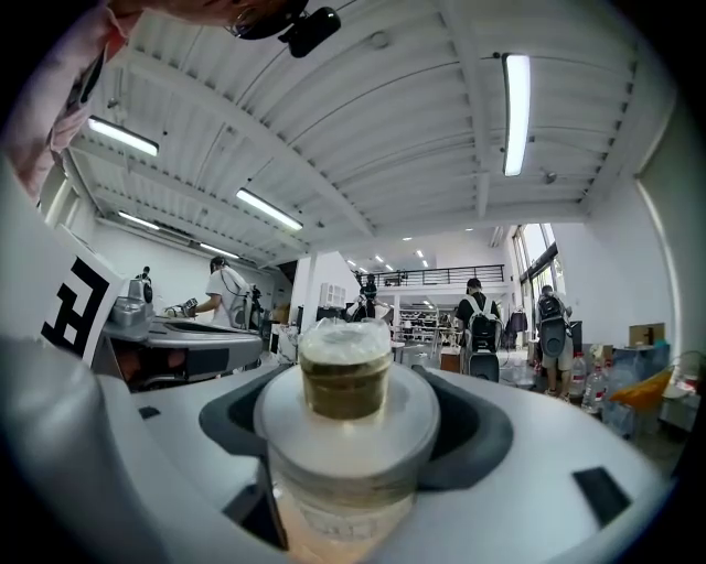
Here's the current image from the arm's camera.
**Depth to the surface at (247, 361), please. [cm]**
12.2 cm

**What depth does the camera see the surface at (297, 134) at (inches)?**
51.7 in

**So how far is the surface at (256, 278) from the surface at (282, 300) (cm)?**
122.0 cm

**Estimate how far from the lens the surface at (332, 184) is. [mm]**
2043 mm

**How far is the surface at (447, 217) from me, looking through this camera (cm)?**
230.0 cm

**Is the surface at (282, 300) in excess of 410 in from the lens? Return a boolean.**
false

